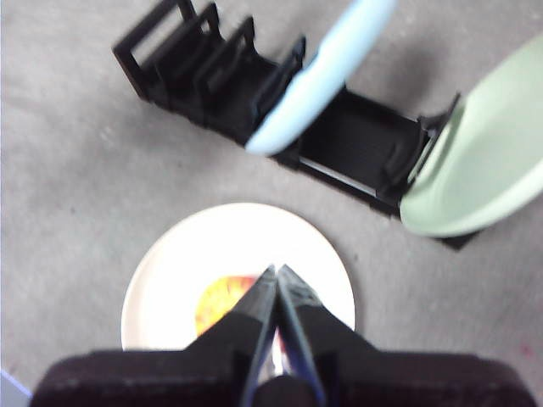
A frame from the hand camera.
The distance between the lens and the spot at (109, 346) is 35.2 cm.
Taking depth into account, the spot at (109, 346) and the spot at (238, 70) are 33.4 cm apart.
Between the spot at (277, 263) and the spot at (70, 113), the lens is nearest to the spot at (277, 263).
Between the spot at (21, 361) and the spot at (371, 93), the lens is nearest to the spot at (21, 361).
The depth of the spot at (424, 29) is 49.3 cm.
